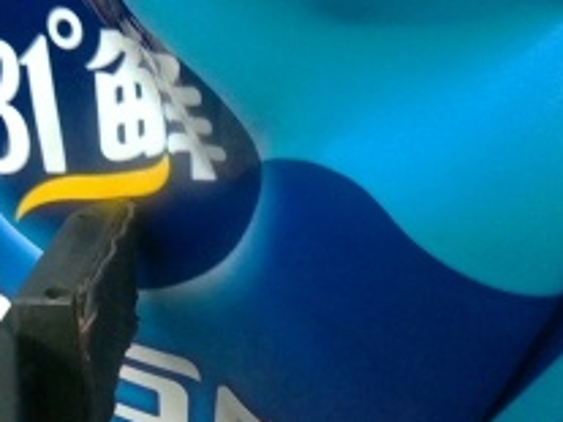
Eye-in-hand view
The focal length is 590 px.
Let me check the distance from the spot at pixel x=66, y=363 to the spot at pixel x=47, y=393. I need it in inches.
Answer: 0.2 in
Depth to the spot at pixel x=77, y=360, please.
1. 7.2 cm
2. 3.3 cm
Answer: 1
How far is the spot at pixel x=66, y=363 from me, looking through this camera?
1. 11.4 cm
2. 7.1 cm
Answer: 2
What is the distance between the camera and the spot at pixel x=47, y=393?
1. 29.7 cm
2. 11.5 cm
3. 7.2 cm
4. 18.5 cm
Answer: 3
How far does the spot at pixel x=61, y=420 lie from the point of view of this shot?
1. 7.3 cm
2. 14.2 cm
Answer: 1
